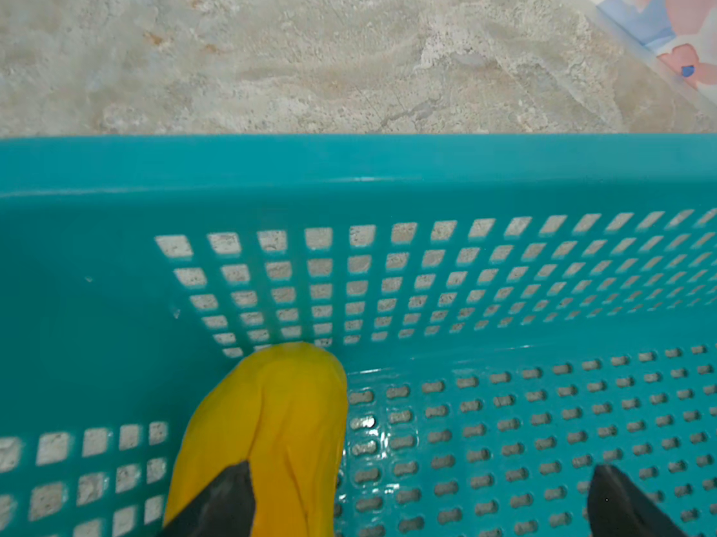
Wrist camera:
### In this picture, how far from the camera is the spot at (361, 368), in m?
It's 0.186 m away.

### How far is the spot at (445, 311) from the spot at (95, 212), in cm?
My estimate is 10.8 cm.

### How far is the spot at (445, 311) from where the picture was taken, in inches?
Estimated at 6.2 in.

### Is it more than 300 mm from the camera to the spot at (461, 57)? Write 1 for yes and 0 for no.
0

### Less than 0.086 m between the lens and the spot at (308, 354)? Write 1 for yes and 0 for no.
0

